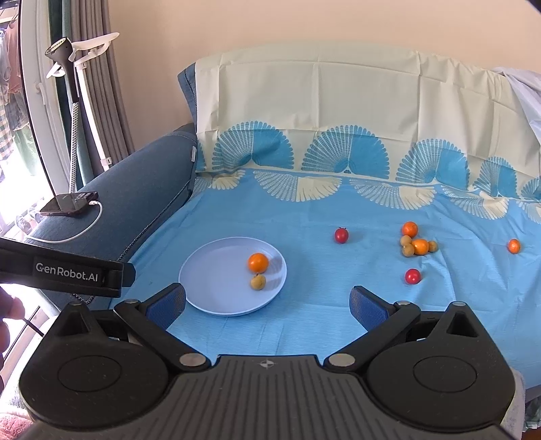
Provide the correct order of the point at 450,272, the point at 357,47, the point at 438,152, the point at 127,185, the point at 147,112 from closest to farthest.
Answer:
the point at 450,272
the point at 127,185
the point at 357,47
the point at 438,152
the point at 147,112

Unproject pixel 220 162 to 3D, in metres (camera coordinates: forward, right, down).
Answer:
(0.756, -0.147, -0.202)

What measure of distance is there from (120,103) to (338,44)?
940mm

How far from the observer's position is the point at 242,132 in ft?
2.352

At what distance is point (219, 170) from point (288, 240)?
36.8cm

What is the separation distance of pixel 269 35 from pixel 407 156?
0.590 m

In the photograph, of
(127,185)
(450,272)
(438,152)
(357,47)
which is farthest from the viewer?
(438,152)

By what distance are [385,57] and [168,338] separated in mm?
800

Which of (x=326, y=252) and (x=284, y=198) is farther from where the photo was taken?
(x=284, y=198)

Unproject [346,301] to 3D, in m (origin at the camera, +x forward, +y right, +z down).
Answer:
(0.389, 0.126, 0.120)

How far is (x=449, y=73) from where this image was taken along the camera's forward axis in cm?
51.2

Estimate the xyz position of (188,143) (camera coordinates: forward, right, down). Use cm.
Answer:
(74.7, -25.5, -26.8)

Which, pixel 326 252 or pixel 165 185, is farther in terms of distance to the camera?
pixel 165 185

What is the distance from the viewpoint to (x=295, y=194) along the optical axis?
26.33 inches

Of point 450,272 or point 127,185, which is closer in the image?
point 450,272

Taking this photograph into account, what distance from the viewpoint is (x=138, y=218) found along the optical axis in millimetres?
517

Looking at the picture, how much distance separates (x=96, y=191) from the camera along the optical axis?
42.4cm

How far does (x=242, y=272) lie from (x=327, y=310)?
0.167 meters

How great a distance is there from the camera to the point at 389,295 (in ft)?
1.267

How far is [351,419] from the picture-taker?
1.47 inches

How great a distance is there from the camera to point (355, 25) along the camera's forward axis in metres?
0.569

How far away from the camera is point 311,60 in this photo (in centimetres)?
60.3

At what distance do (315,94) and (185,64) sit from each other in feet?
1.746
